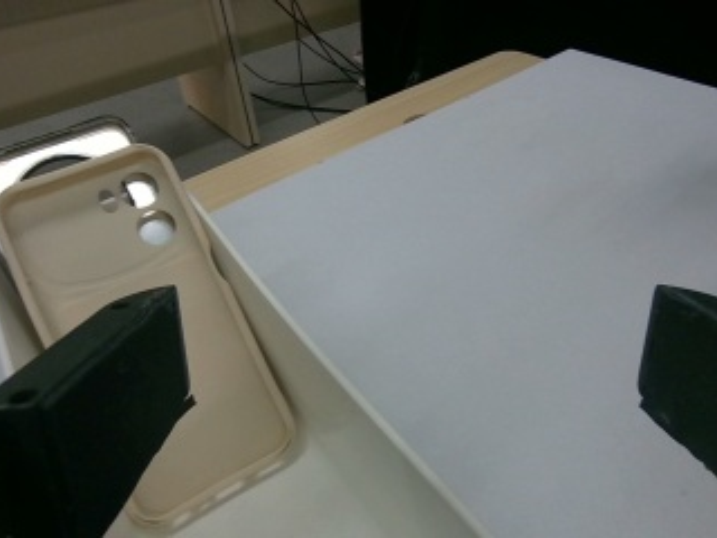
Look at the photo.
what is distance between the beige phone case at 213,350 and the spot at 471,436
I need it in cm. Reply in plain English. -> ~13.7 cm
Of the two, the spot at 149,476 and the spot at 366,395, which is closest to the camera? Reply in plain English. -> The spot at 149,476 is closer.
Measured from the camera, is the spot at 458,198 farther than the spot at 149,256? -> yes
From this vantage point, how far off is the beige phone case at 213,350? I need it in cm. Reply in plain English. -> 23.9 cm, roughly.
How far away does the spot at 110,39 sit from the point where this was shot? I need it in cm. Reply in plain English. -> Close to 140.2 cm.
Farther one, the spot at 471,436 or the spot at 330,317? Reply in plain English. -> It's the spot at 330,317.
